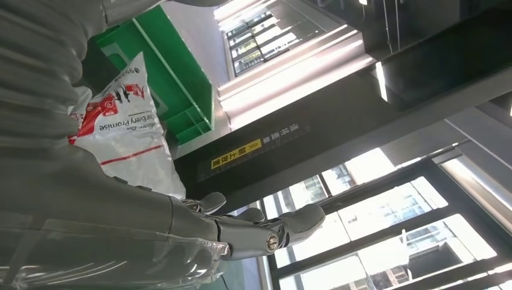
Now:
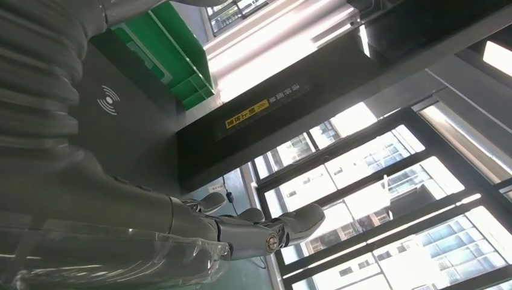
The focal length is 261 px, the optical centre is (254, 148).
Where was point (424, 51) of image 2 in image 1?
[451, 93]
